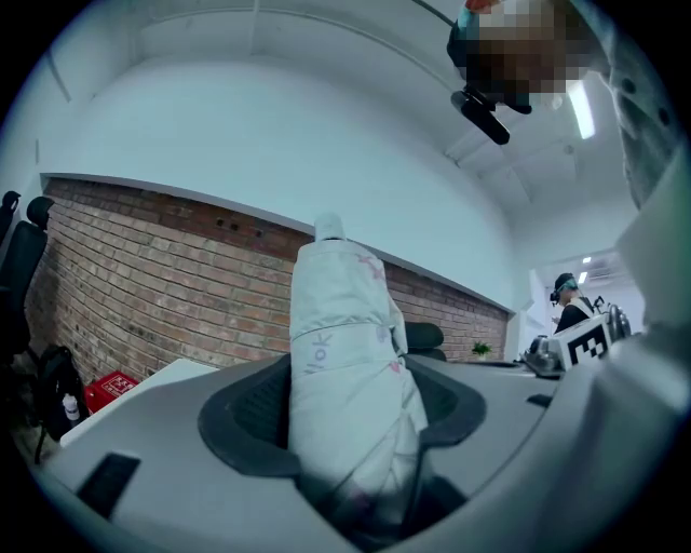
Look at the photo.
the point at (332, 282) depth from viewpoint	10.2 cm
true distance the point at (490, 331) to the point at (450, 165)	187.4 cm
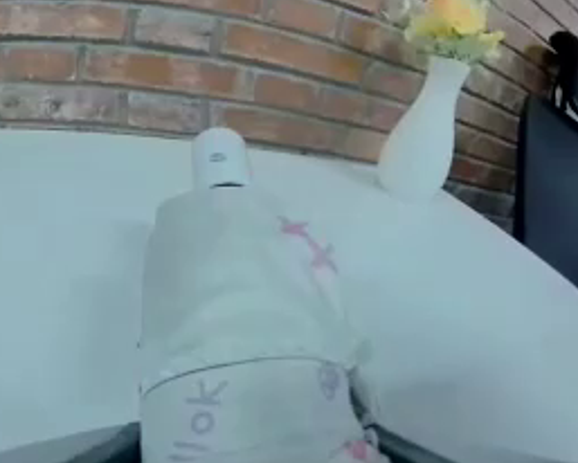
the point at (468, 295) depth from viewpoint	31.1 cm
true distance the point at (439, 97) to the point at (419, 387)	40.2 cm
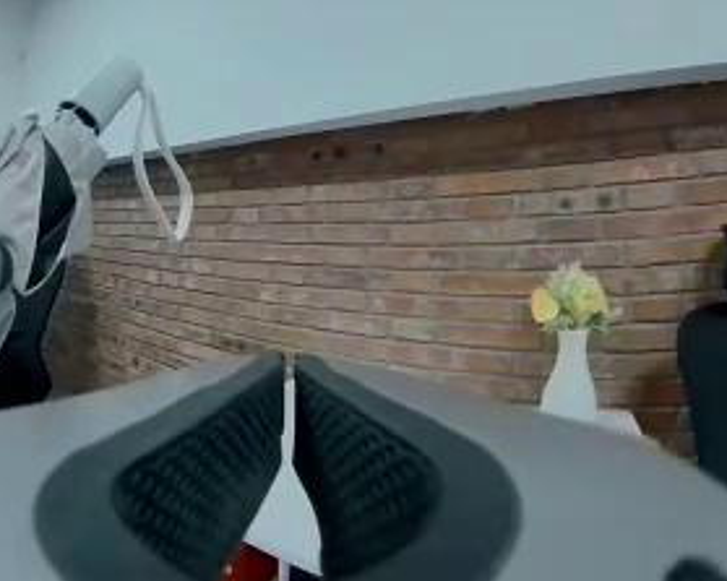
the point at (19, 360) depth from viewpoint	130.5 cm
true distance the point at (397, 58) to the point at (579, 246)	60.1 cm
